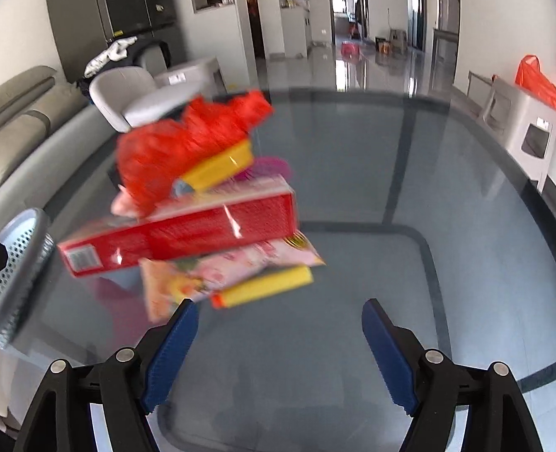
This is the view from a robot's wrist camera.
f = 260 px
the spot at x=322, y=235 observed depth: 0.228 m
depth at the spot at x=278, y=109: 0.465 m
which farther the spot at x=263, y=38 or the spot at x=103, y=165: The spot at x=263, y=38
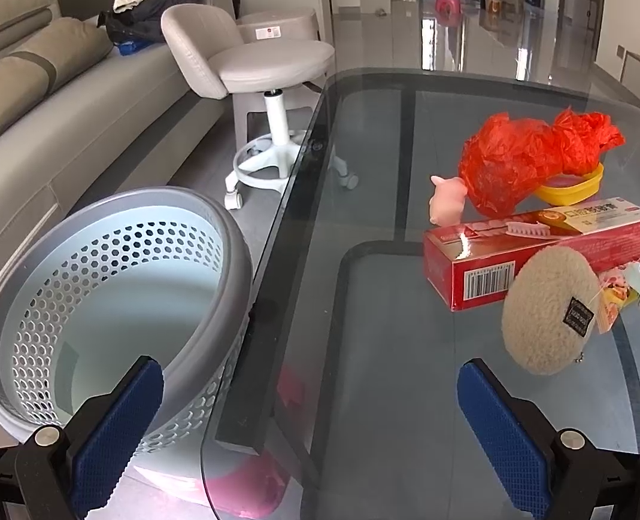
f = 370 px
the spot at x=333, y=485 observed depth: 0.186 m
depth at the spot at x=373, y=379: 0.231 m
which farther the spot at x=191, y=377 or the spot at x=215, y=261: The spot at x=215, y=261
